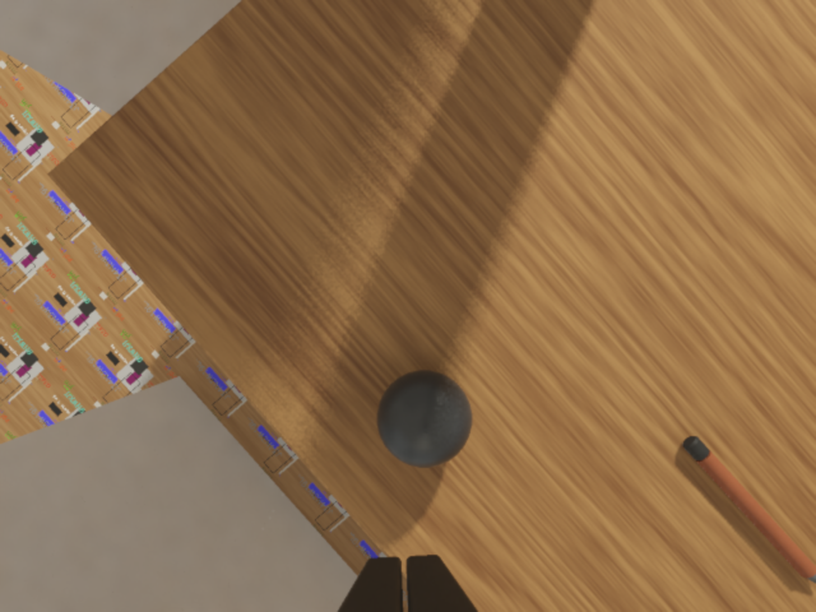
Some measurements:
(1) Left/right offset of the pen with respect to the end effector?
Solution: 16.8 centimetres to the right
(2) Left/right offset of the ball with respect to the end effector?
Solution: 1.0 centimetres to the right
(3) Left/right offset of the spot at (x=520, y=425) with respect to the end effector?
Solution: 6.0 centimetres to the right
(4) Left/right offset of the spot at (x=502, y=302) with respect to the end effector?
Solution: 5.1 centimetres to the right
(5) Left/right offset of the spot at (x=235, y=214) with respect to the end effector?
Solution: 7.9 centimetres to the left
